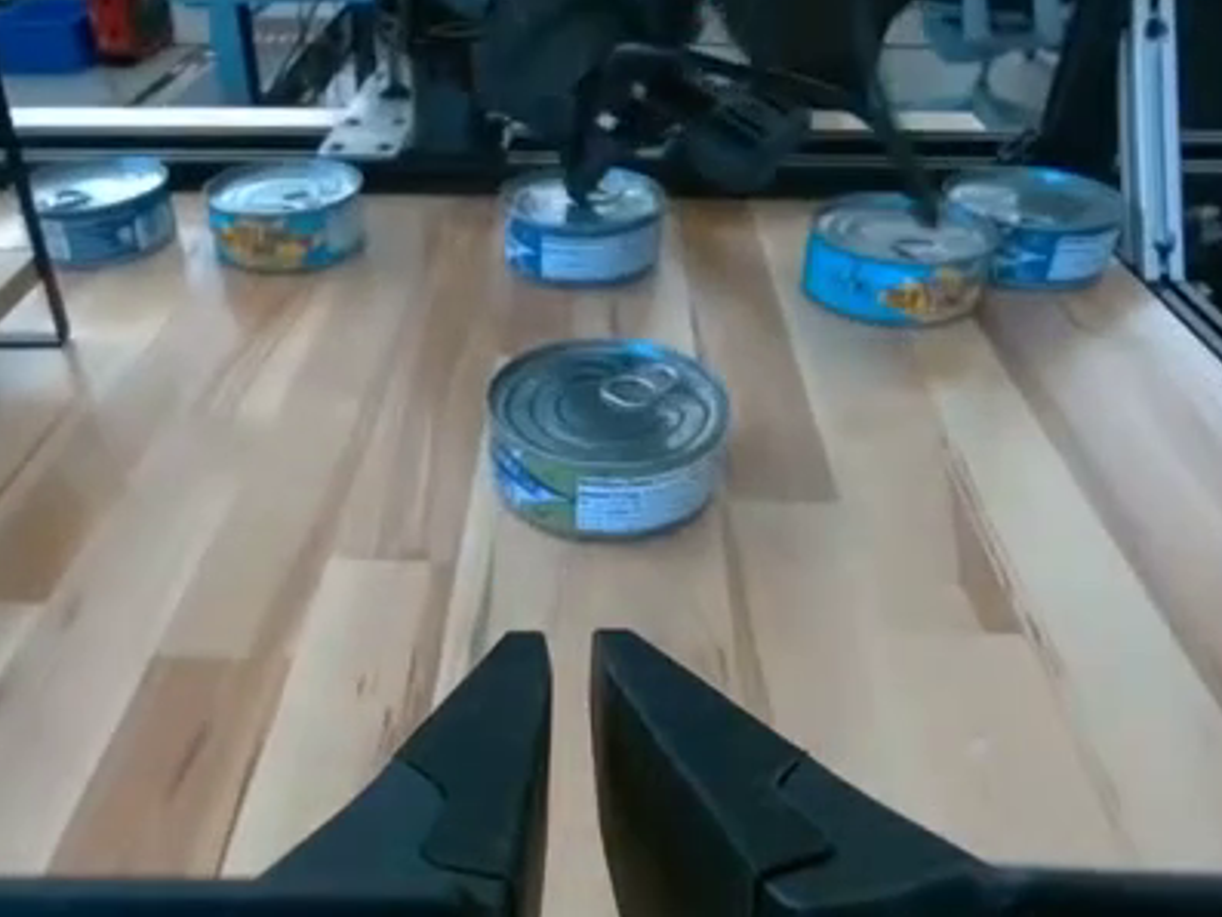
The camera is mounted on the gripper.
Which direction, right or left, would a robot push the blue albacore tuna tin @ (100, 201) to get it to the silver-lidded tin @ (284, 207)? Right.
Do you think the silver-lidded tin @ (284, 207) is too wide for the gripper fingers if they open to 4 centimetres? Yes.
